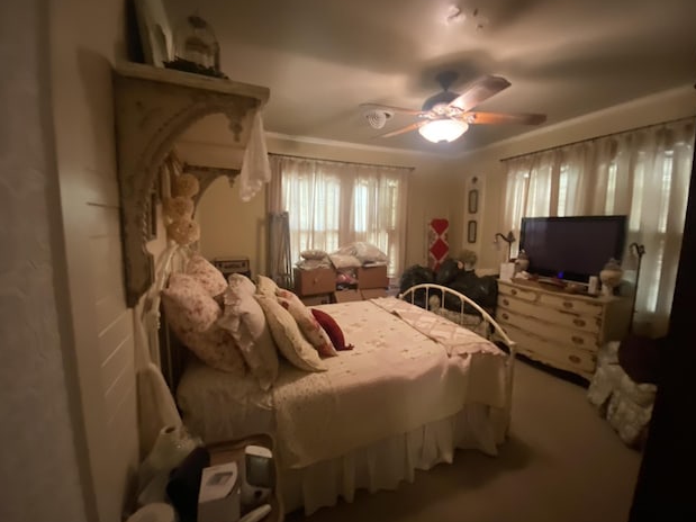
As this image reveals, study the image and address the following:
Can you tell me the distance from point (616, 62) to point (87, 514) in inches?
135

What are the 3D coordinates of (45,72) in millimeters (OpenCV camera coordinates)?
(-498, -311, 472)

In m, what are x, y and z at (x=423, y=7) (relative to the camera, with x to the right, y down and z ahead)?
(0.40, -1.36, 1.52)

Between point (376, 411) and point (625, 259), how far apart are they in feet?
9.64

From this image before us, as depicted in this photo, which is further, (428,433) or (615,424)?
(615,424)

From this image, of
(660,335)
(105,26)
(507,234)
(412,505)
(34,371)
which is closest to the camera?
(34,371)

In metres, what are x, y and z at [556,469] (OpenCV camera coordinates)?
(1.27, 1.27, 1.75)

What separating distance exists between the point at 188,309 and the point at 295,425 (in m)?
0.71

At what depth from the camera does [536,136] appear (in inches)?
137

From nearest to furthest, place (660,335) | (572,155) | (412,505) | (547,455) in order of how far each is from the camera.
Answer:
1. (412,505)
2. (547,455)
3. (660,335)
4. (572,155)

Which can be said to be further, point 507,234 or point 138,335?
point 507,234

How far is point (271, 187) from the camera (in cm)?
374

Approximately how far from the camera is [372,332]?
2.03 meters

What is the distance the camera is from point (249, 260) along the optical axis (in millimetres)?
3777

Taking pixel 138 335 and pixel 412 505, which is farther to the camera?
pixel 412 505

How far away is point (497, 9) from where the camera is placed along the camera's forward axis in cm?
154

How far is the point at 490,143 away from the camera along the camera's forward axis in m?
4.05

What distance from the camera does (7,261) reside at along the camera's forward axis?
416 mm

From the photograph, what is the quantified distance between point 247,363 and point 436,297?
8.92ft

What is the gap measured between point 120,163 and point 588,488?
8.79ft

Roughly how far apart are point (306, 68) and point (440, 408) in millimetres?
2485

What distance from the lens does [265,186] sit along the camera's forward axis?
3.74 metres

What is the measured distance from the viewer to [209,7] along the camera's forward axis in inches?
60.5
